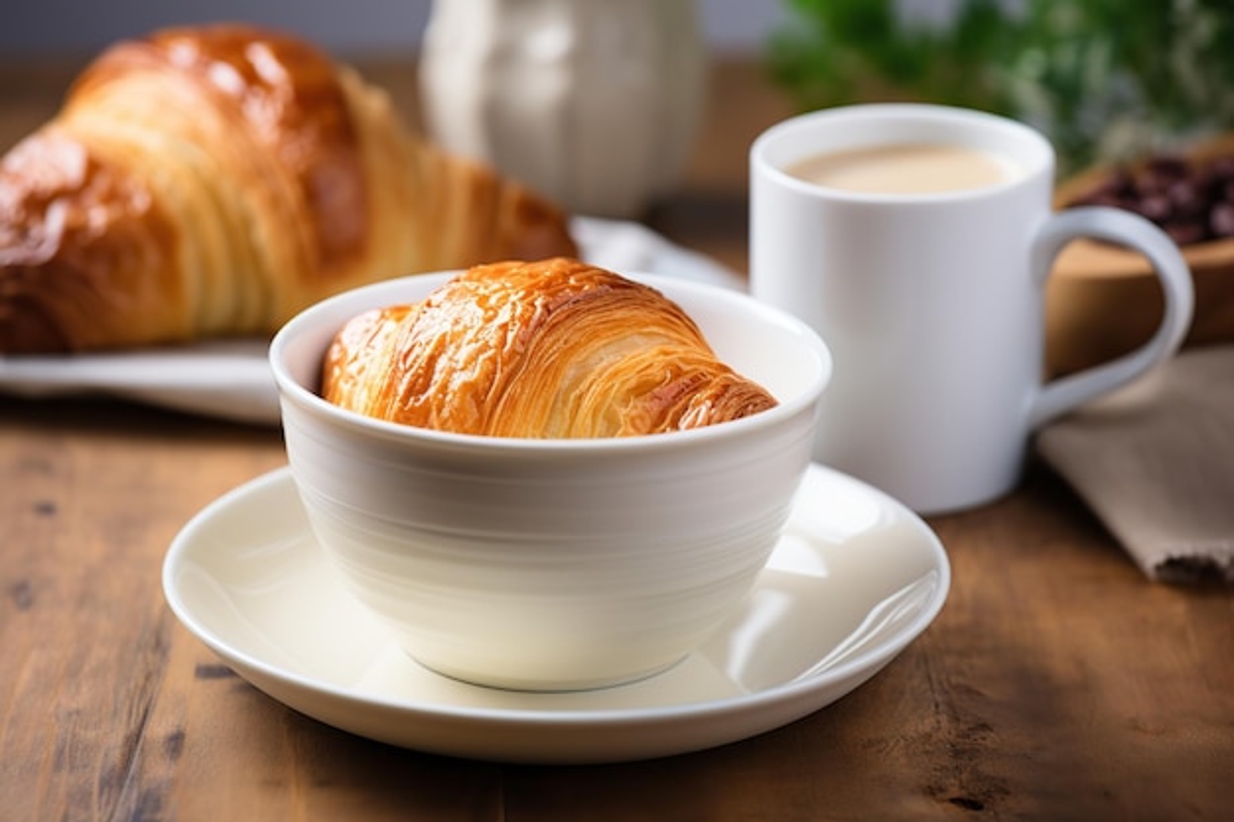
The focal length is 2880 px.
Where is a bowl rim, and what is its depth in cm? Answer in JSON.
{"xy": [533, 442], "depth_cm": 60.5}
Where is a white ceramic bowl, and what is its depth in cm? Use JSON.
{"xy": [554, 509], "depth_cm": 61.1}
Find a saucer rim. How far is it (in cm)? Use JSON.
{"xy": [570, 718], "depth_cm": 60.4}
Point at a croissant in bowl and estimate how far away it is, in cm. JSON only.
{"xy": [535, 357], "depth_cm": 64.1}
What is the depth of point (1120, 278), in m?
0.854
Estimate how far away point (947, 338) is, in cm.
79.1
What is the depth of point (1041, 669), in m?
0.703
